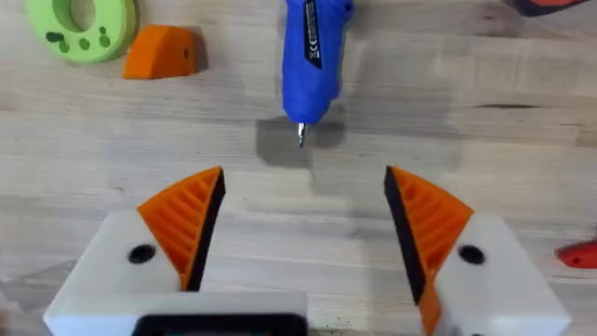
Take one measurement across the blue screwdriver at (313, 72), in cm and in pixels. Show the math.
Physical size ≈ 4.5 cm
Endpoints: (282, 71), (338, 74)
Apparent size = sqrt((338 - 282)^2 + (74 - 71)^2) = 56 px
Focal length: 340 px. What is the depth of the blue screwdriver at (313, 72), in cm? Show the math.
Distance from the camera = focal length * physical size / apparent size = 340 * 4.5 / 56 = 27.3 cm
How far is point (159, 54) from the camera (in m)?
0.245
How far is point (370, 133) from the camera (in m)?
0.324
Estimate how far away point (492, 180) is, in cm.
33.1
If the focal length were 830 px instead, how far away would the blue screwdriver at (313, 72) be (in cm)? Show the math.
Distance from the camera = focal length * physical size / apparent size = 830 * 4.5 / 56 = 66.7 cm
